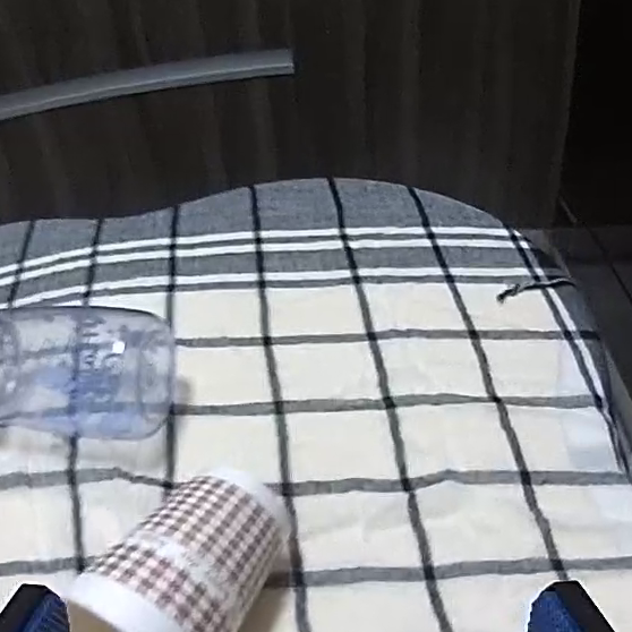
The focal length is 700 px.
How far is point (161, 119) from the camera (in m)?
0.948
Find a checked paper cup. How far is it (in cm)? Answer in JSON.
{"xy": [180, 587], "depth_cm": 24.8}
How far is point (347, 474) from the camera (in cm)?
35.0
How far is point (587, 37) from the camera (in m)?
0.797
